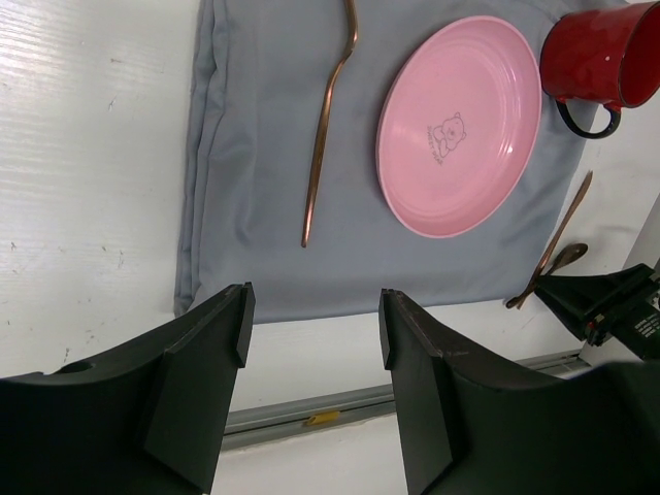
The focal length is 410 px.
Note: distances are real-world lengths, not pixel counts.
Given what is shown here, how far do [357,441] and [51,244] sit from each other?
41.4cm

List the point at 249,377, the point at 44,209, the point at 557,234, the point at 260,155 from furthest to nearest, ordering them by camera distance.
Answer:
the point at 557,234
the point at 249,377
the point at 260,155
the point at 44,209

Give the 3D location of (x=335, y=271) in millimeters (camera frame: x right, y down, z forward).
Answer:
(5, 20, 390)

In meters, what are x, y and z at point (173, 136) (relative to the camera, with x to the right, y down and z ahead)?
(-0.107, -0.079, 0.277)

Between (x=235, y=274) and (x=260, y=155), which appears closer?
(x=260, y=155)

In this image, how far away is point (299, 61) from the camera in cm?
29.5

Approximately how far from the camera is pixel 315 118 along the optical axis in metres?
0.32

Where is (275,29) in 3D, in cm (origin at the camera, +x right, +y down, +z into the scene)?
(-3.7, -15.3, 27.8)

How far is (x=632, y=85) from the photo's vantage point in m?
0.39

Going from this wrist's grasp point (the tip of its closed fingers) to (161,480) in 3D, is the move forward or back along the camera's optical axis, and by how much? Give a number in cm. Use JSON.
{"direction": "back", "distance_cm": 6.7}

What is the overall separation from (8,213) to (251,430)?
0.30 metres

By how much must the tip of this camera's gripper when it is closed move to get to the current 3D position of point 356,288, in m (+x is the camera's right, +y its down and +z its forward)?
(0.033, 0.021, 0.260)

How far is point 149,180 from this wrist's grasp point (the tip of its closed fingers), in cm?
18.9

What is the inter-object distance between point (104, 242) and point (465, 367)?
277 millimetres

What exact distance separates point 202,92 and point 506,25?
0.884 ft

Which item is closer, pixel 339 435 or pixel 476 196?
pixel 476 196

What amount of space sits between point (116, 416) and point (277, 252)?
0.945ft

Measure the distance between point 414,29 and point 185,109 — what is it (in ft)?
0.65

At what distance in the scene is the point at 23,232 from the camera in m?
0.26

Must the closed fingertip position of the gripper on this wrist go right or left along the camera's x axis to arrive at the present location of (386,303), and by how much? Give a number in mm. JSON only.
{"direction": "right", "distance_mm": 26}

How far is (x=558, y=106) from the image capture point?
0.44 meters

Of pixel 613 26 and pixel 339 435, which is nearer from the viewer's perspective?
pixel 613 26

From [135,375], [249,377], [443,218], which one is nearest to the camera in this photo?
[135,375]

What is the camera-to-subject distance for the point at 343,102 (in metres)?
0.33

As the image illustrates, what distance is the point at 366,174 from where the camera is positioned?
364 millimetres

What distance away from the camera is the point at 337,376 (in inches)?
18.02

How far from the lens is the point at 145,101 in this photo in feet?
0.86
